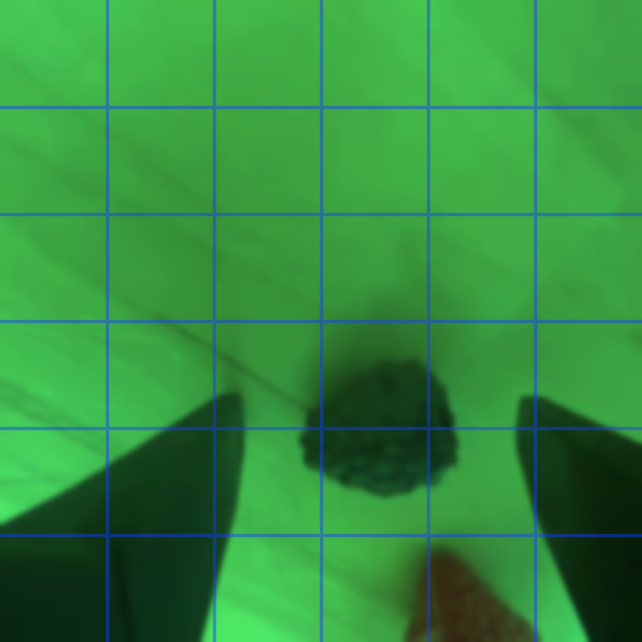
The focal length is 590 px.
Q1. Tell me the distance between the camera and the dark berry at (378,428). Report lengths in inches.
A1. 4

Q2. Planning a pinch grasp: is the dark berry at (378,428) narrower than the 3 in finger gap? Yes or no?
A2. Yes

